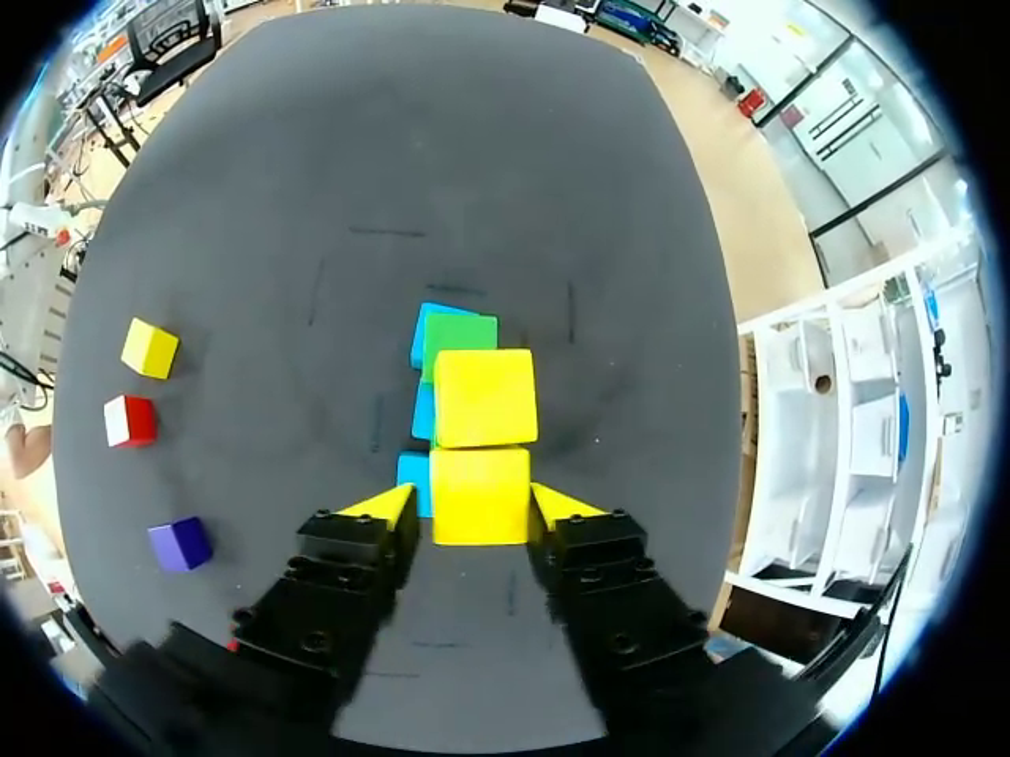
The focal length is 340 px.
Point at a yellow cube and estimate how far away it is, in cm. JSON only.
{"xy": [485, 390], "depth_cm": 10.3}
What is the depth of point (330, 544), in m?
0.07
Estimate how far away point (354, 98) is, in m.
0.21
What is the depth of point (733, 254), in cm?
125.4
